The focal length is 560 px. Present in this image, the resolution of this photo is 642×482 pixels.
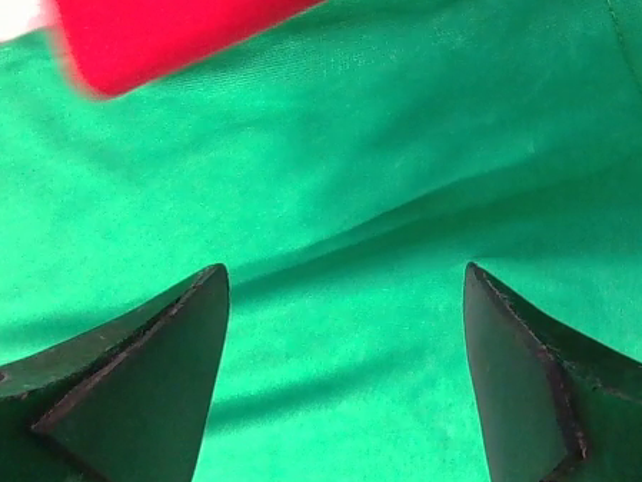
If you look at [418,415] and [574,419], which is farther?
[418,415]

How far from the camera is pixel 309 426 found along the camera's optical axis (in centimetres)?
22.7

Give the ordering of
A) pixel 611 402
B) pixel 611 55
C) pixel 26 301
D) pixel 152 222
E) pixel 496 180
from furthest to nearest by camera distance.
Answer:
pixel 26 301 > pixel 152 222 > pixel 496 180 > pixel 611 55 > pixel 611 402

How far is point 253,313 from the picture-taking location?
0.205 metres

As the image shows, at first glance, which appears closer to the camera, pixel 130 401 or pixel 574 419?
pixel 574 419

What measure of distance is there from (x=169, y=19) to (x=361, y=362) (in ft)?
0.414

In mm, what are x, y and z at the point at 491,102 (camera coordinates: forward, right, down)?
(137, 43, -35)

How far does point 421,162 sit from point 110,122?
100 mm

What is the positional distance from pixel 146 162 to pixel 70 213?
1.80 inches

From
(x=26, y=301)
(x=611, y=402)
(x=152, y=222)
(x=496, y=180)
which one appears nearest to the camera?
(x=611, y=402)

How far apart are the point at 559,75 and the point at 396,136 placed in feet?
0.145

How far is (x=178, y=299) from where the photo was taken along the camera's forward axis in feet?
0.391

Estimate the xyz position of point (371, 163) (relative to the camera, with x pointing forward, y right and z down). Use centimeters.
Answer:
(15.8, 1.4, -2.2)

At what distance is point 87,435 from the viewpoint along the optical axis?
7.9 cm

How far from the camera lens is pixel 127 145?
0.184 metres

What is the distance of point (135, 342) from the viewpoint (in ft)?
0.315

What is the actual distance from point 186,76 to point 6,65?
0.068 metres

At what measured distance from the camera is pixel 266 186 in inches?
6.87

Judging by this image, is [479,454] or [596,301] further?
[479,454]

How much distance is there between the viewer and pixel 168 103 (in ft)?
0.556

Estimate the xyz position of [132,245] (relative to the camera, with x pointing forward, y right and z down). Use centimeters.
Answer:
(20.9, -6.8, 0.1)

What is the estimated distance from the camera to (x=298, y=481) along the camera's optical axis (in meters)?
0.248
